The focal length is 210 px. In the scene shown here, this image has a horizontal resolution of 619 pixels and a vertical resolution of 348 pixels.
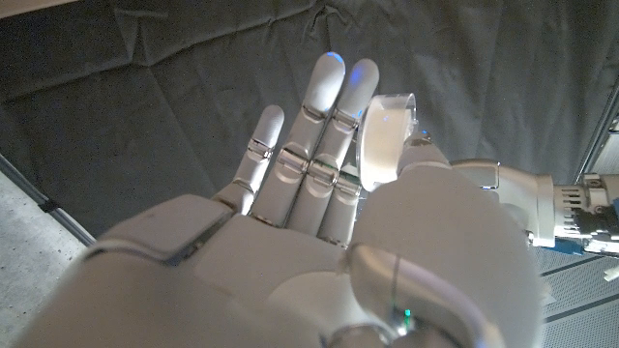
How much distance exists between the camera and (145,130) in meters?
0.505

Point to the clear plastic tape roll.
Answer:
[386,137]

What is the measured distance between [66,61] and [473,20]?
87.3 centimetres

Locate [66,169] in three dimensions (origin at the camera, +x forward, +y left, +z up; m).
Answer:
(0.513, 0.591, 0.027)

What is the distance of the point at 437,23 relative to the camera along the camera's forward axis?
49.2 centimetres

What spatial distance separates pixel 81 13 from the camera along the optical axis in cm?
39.8

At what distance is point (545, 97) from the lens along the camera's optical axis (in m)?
0.606

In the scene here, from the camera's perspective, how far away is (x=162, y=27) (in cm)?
42.8

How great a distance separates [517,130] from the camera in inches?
25.18

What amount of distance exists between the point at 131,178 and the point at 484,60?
0.939m

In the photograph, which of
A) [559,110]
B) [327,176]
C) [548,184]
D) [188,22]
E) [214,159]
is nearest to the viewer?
[327,176]

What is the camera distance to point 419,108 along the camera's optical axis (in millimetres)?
573

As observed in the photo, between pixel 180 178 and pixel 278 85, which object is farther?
pixel 180 178

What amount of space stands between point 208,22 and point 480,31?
616mm

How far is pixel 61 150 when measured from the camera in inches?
19.43

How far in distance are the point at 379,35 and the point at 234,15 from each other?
1.038 ft

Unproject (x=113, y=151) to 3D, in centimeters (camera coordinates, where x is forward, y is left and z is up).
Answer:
(51.4, 47.8, 6.8)

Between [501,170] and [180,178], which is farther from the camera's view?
[180,178]
